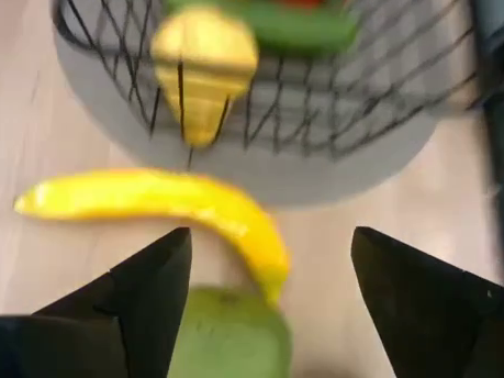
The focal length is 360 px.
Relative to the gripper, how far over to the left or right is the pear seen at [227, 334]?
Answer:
Left: 0.015 metres.
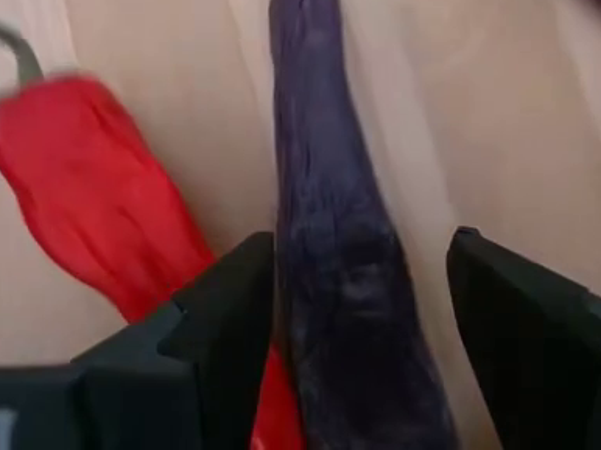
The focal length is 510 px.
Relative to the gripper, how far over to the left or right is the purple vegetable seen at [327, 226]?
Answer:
Left: 0.008 metres.
